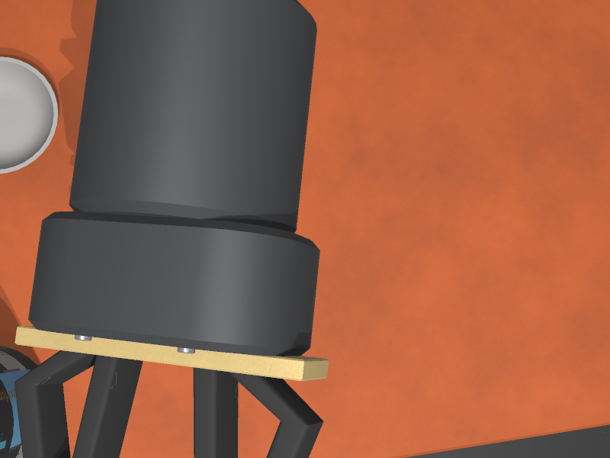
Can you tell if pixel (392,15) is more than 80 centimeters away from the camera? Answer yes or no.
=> No
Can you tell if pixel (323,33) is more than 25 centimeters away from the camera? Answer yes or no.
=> Yes
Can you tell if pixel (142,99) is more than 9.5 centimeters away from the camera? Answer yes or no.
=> Yes
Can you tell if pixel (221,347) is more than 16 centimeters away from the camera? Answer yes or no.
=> Yes
